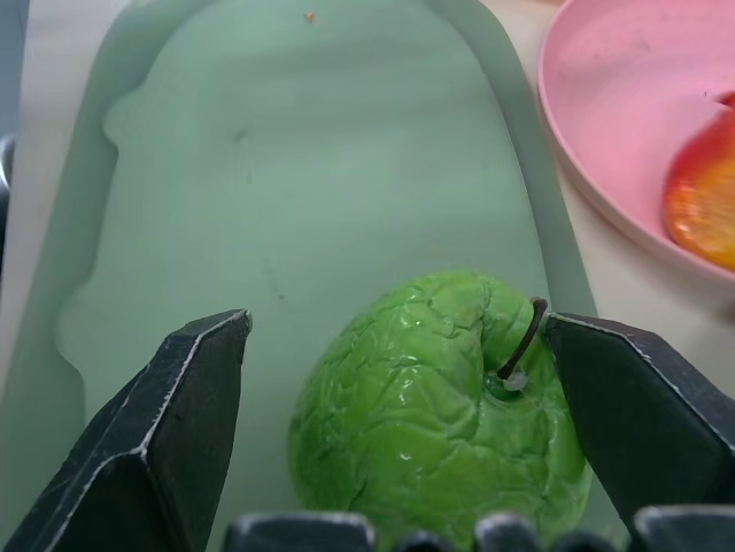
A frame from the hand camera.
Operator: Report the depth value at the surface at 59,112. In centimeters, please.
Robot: 20.2 centimeters.
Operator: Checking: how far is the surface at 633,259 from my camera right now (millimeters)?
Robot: 178 millimeters.
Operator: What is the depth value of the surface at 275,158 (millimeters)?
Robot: 193 millimeters.
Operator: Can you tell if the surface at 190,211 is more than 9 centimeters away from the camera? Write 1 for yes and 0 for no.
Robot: 1
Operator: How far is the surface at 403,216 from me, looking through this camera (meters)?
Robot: 0.182 meters.
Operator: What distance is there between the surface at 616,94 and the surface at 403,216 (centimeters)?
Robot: 12.4 centimeters.
